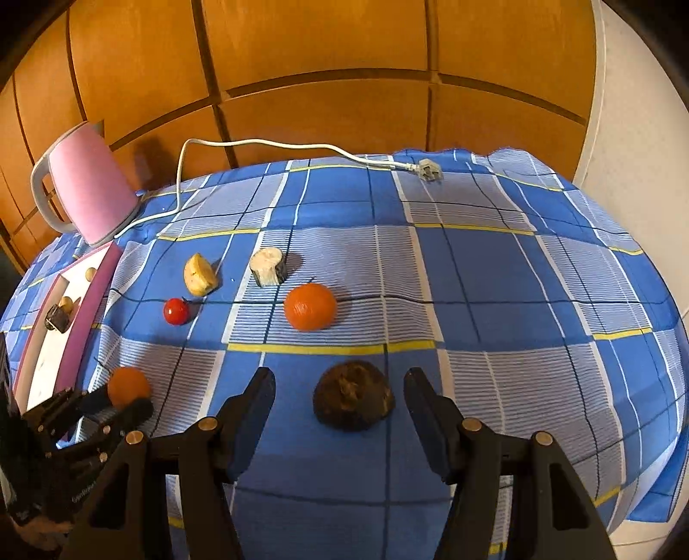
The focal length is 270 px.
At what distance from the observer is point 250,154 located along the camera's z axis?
1.436ft

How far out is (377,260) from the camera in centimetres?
24.8

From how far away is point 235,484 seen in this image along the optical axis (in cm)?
12.5

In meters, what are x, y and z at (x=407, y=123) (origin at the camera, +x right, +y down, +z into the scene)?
(0.119, -0.310, 0.377)

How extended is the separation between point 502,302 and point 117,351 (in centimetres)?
37.3

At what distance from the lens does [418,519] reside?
10.7 centimetres

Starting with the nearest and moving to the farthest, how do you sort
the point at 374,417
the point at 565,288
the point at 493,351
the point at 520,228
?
the point at 374,417, the point at 493,351, the point at 565,288, the point at 520,228

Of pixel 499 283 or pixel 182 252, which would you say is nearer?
pixel 499 283

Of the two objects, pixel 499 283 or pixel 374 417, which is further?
pixel 499 283

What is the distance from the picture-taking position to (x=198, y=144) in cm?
40.4

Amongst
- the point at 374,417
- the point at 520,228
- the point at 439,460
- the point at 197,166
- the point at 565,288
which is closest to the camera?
the point at 439,460

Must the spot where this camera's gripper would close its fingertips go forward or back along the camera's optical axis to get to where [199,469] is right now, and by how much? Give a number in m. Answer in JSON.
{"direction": "back", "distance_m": 0.076}

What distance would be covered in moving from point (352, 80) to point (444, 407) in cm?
46.6

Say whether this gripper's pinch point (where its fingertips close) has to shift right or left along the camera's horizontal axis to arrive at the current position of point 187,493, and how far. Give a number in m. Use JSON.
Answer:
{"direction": "left", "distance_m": 0.038}

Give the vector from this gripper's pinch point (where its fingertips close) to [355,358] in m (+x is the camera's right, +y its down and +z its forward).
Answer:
(0.011, 0.004, 0.057)

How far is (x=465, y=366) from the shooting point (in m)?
0.168

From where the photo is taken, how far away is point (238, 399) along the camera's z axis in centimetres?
8.8

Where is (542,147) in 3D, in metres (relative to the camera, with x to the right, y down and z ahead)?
(0.422, -0.317, 0.354)

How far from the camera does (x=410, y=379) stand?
0.338ft

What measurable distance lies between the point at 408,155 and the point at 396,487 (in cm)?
45.7

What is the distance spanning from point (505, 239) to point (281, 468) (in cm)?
31.2

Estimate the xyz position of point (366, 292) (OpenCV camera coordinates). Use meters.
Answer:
(0.023, -0.007, 0.222)

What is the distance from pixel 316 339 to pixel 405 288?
3.45 inches

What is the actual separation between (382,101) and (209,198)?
0.332 meters

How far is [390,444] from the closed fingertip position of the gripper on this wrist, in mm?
60

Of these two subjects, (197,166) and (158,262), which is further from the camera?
(197,166)

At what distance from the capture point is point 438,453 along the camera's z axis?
6.8 centimetres
